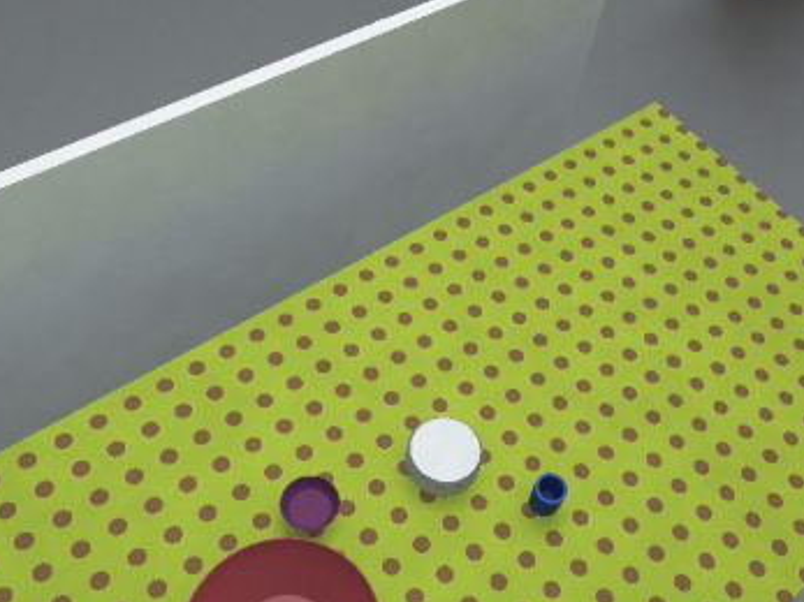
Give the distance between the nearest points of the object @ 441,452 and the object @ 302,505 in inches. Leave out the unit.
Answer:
3.2
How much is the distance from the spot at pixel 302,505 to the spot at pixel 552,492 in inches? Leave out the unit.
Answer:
10.9
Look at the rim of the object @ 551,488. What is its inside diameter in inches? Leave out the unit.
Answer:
1.1
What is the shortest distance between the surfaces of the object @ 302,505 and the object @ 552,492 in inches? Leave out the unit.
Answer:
8.2
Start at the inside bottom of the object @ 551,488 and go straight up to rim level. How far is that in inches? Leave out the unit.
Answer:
1.5
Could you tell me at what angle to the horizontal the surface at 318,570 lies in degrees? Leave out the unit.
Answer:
45
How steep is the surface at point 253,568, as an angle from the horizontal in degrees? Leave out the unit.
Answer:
46
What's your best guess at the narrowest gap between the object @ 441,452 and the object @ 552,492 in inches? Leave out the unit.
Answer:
2.4
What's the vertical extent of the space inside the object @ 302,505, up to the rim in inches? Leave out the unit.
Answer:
0.6
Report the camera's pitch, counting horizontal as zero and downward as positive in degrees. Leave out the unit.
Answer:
54
